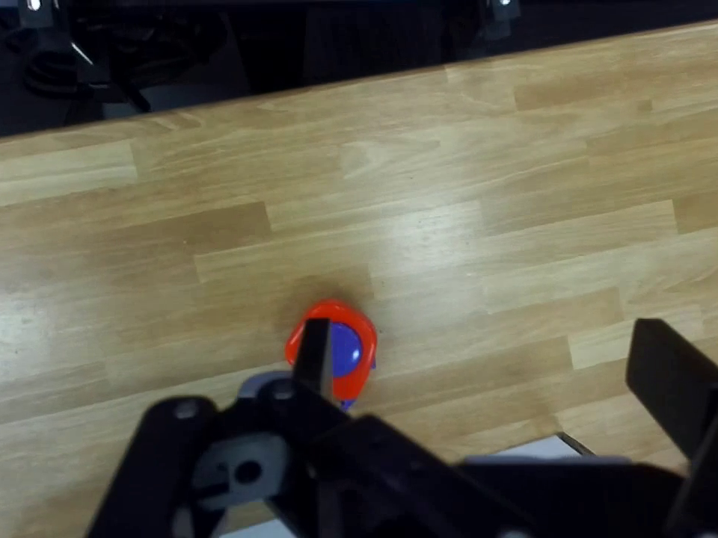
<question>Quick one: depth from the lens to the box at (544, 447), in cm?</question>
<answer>Roughly 38.0 cm from the viewpoint.</answer>
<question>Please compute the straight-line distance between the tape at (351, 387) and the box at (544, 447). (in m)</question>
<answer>I get 0.147 m.</answer>
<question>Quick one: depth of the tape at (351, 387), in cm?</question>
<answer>About 35.1 cm from the camera.</answer>
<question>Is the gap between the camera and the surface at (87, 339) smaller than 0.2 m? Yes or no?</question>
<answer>no</answer>
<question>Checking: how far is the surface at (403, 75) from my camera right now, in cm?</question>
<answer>36.7 cm from the camera.</answer>
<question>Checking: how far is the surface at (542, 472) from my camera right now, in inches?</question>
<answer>The camera is 3.6 in from the surface at (542, 472).</answer>
